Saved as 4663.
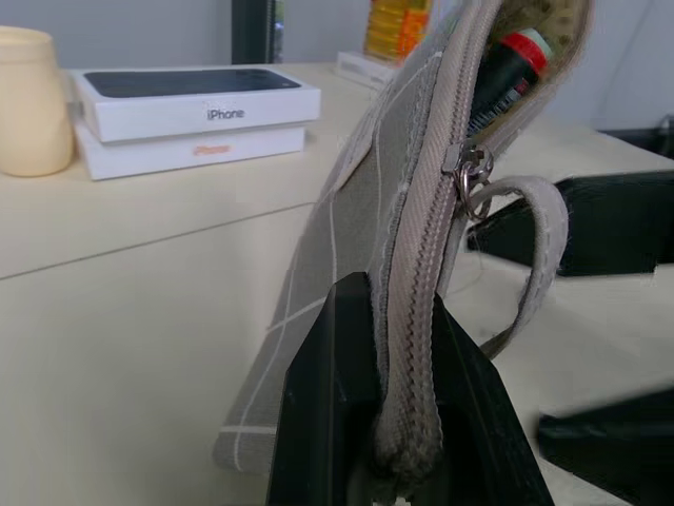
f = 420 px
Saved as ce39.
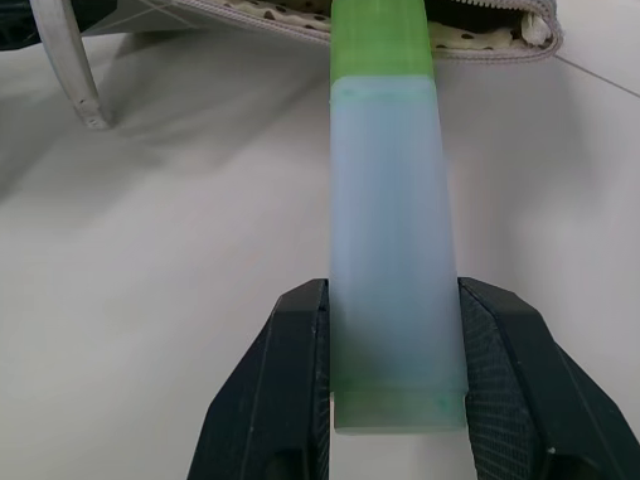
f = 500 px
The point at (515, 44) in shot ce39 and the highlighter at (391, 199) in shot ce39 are 79 mm apart.
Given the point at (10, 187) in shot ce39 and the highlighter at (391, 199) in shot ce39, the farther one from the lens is the point at (10, 187) in shot ce39.
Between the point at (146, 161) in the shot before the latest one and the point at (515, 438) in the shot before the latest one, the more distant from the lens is the point at (146, 161) in the shot before the latest one.
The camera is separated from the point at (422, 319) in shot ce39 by 85 mm.
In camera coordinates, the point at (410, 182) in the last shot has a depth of 99 mm.
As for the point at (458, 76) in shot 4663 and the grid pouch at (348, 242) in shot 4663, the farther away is the grid pouch at (348, 242) in shot 4663.
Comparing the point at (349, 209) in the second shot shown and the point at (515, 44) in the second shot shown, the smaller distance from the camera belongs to the point at (349, 209) in the second shot shown.
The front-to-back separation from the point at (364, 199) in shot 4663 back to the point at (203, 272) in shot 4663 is 109 mm.
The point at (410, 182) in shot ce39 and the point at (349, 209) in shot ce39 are 14 mm apart.
